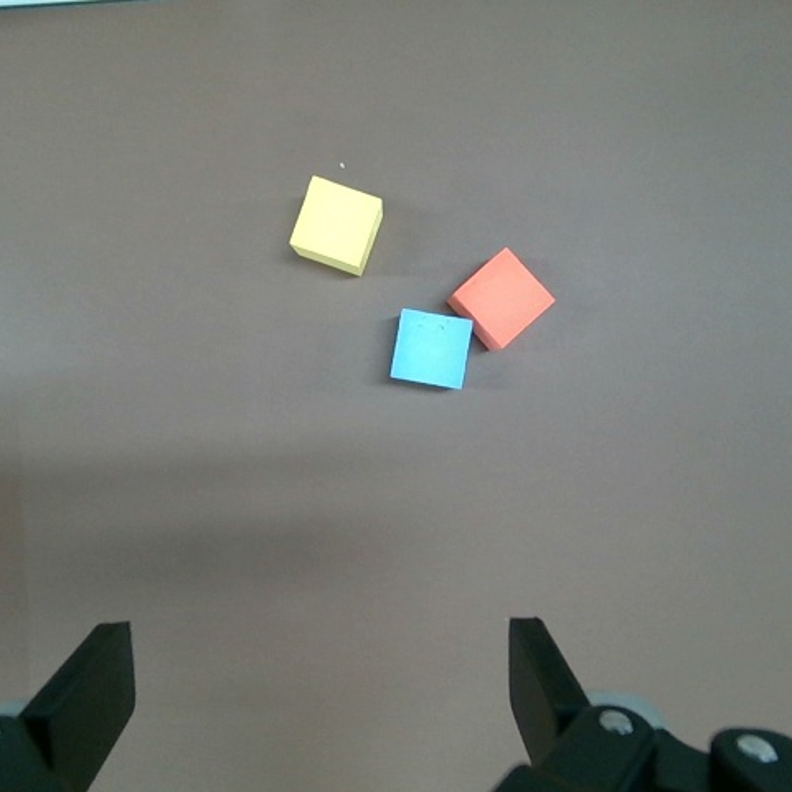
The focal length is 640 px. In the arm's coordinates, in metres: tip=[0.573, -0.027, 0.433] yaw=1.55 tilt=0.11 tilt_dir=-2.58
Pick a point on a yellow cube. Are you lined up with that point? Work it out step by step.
Yellow cube: pixel (339, 218)
Going straight down, the gripper lands at: (375, 448)
Error right in the image ≈ -0.026 m
Error up in the image ≈ 0.200 m
Image right, in the arm's axes = (cos(yaw), sin(yaw)) = (cos(1.55), sin(1.55)) = (0.021, 1.000)
Image up, in the arm's axes = (-sin(yaw), cos(yaw)) = (-1.000, 0.021)
Move = error right × image right + error up × image up = -0.026 × (0.021, 1.000) + 0.200 × (-1.000, 0.021) = (-0.201, -0.022) m
New position = tip + move = (0.573, -0.027) + (-0.201, -0.022) = (0.372, -0.049) m
Distance to move = √((-0.201)² + (-0.022)²) = 0.202 m
Lined up (within 0.02 m)? 0.202 ≥ 0.02, so no
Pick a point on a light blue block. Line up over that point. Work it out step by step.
Light blue block: pixel (431, 350)
Going straight down, the gripper lands at: (375, 448)
Error right in the image ≈ 0.050 m
Error up in the image ≈ 0.089 m
Image right, in the arm's axes = (cos(yaw), sin(yaw)) = (cos(1.55), sin(1.55)) = (0.021, 1.000)
Image up, in the arm's axes = (-sin(yaw), cos(yaw)) = (-1.000, 0.021)
Move = error right × image right + error up × image up = 0.050 × (0.021, 1.000) + 0.089 × (-1.000, 0.021) = (-0.088, 0.052) m
New position = tip + move = (0.573, -0.027) + (-0.088, 0.052) = (0.485, 0.025) m
Distance to move = √((-0.088)² + 0.052²) = 0.102 m
Already lined up (within 0.02 m)? 0.102 ≥ 0.02, so no
